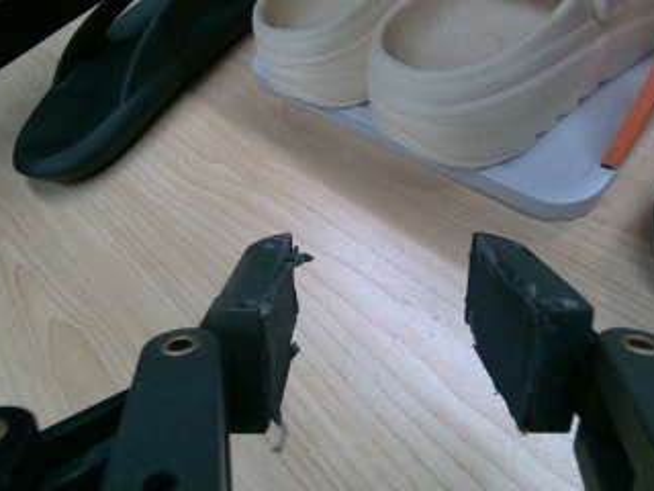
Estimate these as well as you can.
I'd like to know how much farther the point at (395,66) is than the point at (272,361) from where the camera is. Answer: by 0.109 m
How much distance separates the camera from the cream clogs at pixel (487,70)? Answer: Depth: 0.174 m.
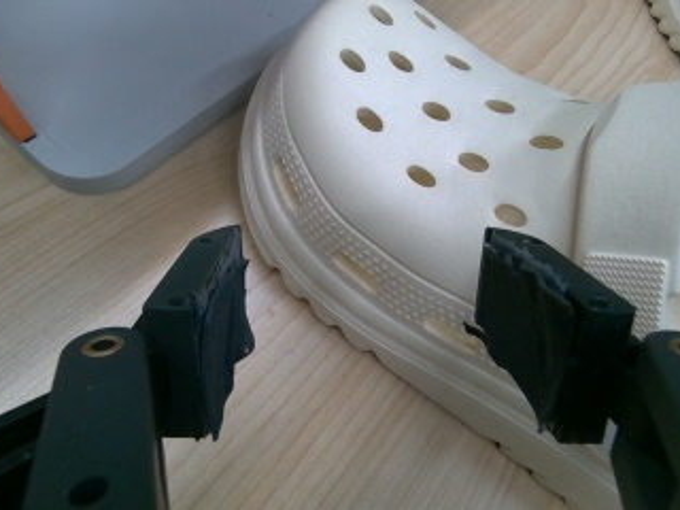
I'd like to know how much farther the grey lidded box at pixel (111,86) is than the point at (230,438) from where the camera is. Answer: by 0.031 m
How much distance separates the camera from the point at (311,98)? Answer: Depth: 0.146 m.
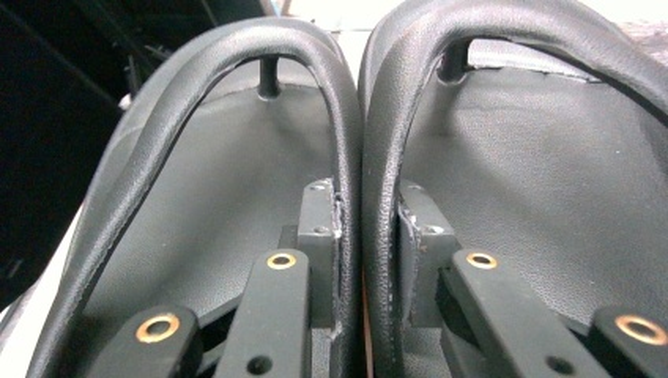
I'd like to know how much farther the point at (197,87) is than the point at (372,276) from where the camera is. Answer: by 0.034 m
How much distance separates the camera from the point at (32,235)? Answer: Depth: 1.018 m.
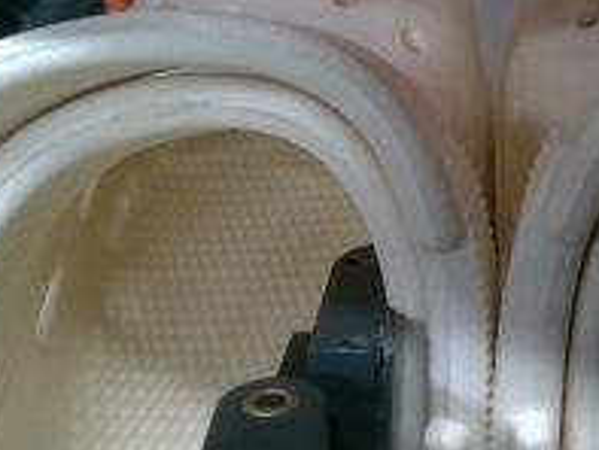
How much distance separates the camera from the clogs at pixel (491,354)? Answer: Depth: 0.080 m.
